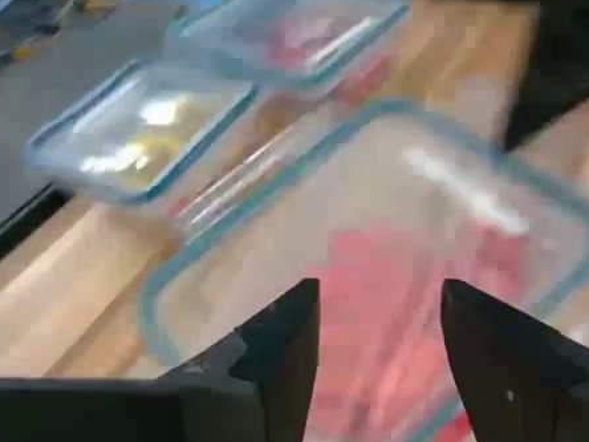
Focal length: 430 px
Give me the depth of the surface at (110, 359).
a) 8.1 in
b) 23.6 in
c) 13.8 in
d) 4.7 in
c)

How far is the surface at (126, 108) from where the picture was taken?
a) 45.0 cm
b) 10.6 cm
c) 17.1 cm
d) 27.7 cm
a)

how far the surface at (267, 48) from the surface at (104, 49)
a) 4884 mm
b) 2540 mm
b)

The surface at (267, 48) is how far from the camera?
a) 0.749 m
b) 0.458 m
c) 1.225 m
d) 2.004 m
b)

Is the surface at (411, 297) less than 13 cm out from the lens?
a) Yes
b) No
b)

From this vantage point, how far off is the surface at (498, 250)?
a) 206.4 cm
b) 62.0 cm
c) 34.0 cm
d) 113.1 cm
c)

